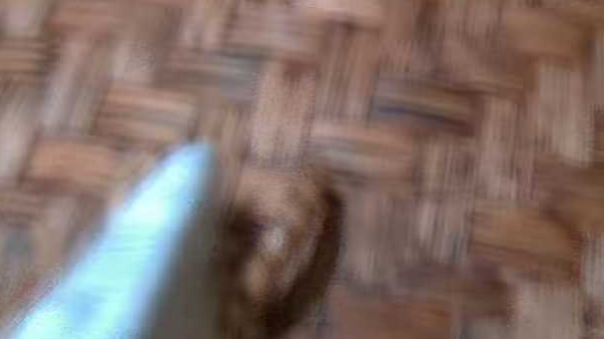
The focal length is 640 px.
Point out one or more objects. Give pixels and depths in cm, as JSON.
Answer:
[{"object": "small brown knob", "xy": [280, 244], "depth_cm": 12.9}, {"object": "lid", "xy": [438, 47], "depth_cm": 15.0}]

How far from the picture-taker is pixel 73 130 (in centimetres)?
15.8

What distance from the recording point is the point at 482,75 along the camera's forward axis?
0.14m

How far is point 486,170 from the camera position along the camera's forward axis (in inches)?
5.27

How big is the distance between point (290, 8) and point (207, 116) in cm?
3.5

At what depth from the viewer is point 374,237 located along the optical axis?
0.13 meters

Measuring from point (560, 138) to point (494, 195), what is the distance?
21mm

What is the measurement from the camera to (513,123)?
0.454ft

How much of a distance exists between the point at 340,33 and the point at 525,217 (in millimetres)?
62

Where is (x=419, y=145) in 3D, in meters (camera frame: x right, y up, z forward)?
(0.026, 0.005, 0.138)

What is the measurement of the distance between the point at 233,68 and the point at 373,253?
57 mm

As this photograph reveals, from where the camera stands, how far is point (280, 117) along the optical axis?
0.15 m

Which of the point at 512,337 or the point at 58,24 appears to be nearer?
the point at 512,337

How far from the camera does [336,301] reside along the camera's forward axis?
0.419ft

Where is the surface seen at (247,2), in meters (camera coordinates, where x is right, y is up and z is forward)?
(-0.013, 0.041, 0.164)

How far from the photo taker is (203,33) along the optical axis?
162mm
